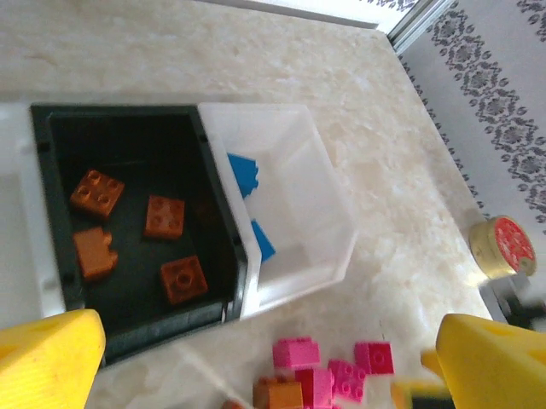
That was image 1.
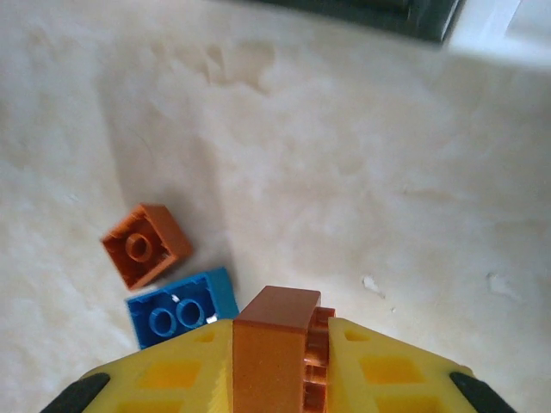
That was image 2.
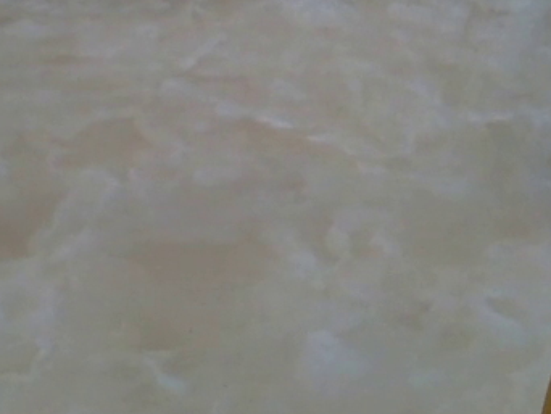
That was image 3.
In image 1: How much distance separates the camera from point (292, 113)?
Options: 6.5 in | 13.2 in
13.2 in
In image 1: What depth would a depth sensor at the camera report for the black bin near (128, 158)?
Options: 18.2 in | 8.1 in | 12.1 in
12.1 in
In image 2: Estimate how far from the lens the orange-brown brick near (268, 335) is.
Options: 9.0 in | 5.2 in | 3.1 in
3.1 in
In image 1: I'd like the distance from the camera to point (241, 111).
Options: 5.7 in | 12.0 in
12.0 in
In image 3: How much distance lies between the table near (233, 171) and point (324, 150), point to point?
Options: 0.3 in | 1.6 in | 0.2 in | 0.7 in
1.6 in
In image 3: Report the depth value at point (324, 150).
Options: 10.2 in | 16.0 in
10.2 in
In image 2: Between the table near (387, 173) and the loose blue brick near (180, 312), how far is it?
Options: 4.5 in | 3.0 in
4.5 in
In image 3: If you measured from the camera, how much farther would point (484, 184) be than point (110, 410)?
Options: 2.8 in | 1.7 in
2.8 in
